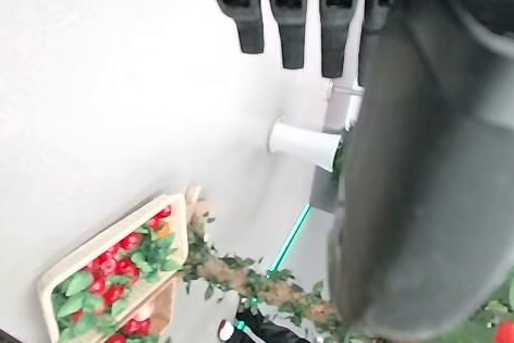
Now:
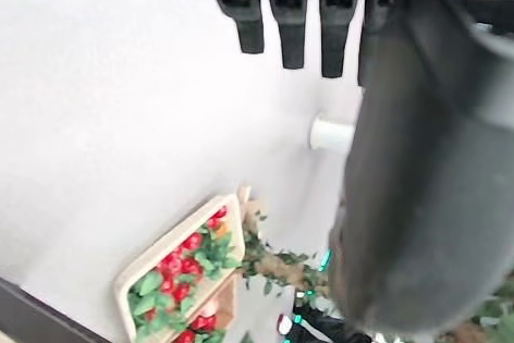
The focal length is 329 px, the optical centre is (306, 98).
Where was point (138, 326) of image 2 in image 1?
[62, 328]
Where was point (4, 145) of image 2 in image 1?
out of view
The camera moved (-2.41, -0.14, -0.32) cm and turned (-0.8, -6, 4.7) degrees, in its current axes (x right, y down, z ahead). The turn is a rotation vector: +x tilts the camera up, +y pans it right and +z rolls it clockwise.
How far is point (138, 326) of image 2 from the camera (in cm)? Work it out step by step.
Same point in image 1: (62, 328)
Lens distortion: small
With the camera's turn undone = (62, 328) rotated by (0.8, 6, -4.7) degrees = (131, 323)
Shift in x = 131 - 138 = -7 px, too small to triangulate
Depth ≈ 87.7 cm
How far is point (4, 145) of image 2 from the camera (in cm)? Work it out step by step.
Same point in image 1: out of view, so can't triangulate
Depth ≈ 61.1 cm
